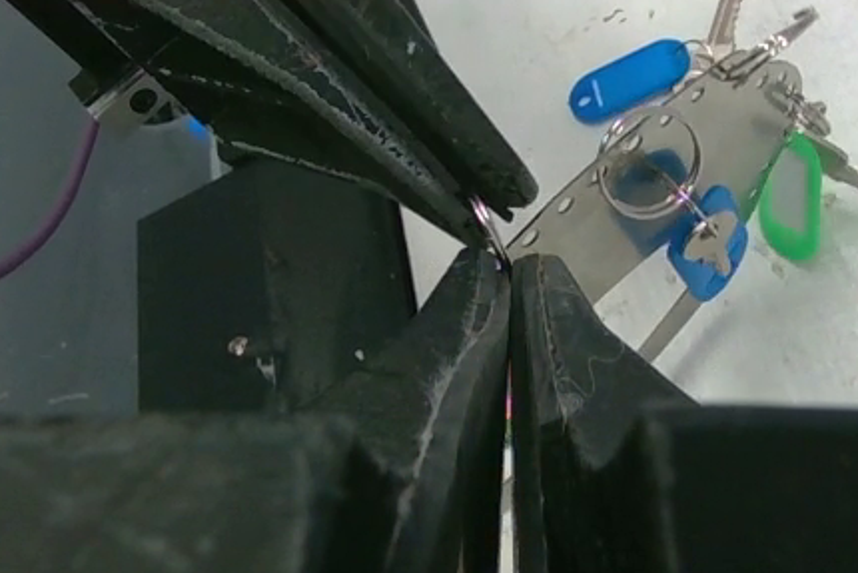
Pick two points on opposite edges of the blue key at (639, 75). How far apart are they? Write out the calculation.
True size ≈ 4.9 cm
Edge pixels: (571, 110), (687, 52)
Size in pixels = √((687 - 571)² + (110 - 52)²) = 130 px
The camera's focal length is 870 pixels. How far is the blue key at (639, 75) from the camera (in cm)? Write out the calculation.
Depth = focal length × true size / size in pixels = 870 × 4.9 / 130 = 32.8 cm
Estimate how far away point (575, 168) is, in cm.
32.5
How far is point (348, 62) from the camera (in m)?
0.145
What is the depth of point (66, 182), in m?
0.450
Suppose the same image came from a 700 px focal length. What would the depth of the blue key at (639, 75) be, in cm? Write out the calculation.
Depth = focal length × true size / size in pixels = 700 × 4.9 / 130 = 26.4 cm
